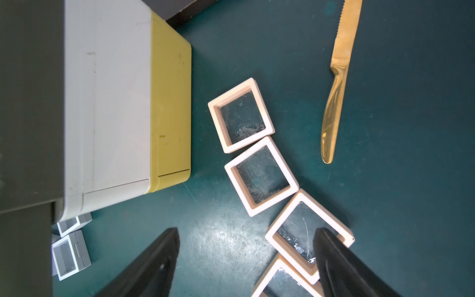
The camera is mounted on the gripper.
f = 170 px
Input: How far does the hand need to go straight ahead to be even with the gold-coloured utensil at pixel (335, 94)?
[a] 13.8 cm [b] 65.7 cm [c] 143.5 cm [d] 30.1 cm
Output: a
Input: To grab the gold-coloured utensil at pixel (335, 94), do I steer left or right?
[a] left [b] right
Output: b
